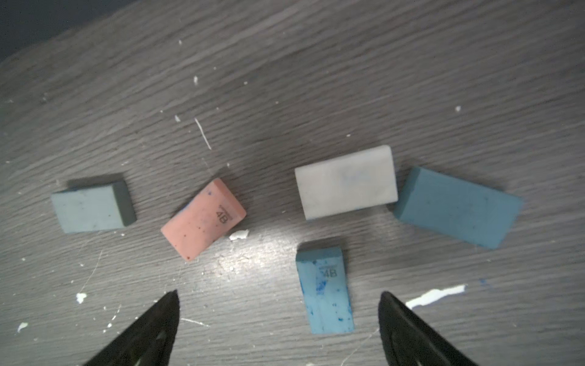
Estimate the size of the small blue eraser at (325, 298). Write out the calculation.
Real size ≈ 4.6 cm
Endpoints: (318, 248), (331, 334)
Size in the image = √((331 - 318)² + (334 - 248)²) = 87 px
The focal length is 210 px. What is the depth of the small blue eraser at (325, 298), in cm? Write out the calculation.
Depth = focal length × real size / size in the image = 210 × 4.6 / 87 = 11.1 cm
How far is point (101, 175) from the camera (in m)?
0.127
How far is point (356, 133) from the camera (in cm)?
9.9
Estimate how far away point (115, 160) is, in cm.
12.3
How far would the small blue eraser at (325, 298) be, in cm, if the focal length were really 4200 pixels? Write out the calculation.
Depth = focal length × real size / size in the image = 4200 × 4.6 / 87 = 222.1 cm
